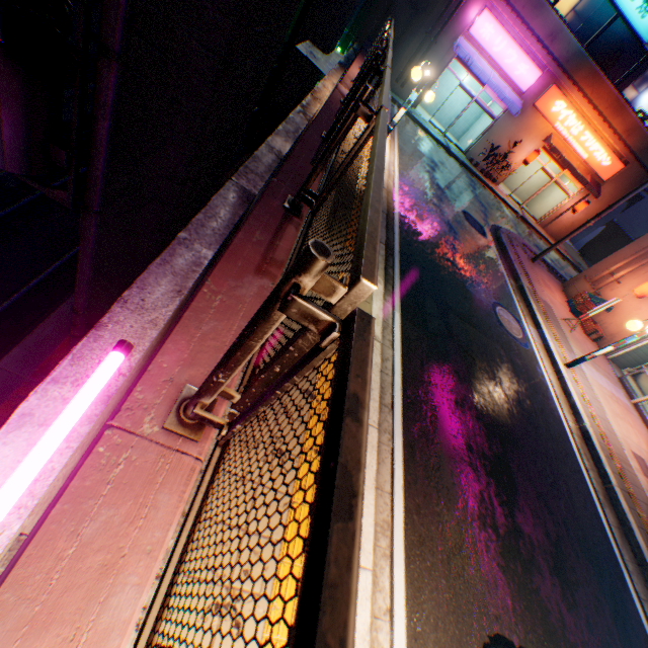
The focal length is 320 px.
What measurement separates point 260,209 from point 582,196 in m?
26.4

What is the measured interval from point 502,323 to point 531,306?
271 cm

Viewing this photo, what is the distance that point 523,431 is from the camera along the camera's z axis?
20.5 ft

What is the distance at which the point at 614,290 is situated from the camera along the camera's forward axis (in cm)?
1327

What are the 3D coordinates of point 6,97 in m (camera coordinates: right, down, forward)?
(-2.93, -2.09, 2.99)

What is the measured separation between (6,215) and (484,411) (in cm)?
1396

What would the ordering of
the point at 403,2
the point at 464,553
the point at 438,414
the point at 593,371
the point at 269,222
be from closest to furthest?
the point at 269,222
the point at 464,553
the point at 438,414
the point at 593,371
the point at 403,2

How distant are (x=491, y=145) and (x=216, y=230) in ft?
71.5

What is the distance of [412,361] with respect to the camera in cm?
541

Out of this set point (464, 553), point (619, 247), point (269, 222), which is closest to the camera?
point (269, 222)

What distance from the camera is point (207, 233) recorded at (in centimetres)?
368

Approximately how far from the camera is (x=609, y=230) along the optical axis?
27172 millimetres

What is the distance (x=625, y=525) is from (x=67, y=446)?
906 centimetres

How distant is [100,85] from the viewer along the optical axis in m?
3.01

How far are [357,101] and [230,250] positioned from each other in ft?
5.41

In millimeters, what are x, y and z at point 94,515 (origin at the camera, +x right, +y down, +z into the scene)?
(-939, 786, 1327)

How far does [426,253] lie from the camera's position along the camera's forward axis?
8445mm

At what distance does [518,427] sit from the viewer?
20.4ft

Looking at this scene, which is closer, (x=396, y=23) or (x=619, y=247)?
(x=396, y=23)

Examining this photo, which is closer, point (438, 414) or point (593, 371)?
point (438, 414)

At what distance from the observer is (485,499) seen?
4.57 m

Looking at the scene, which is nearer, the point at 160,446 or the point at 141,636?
the point at 141,636

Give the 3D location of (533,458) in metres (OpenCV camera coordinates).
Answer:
(3.81, 2.45, 5.91)
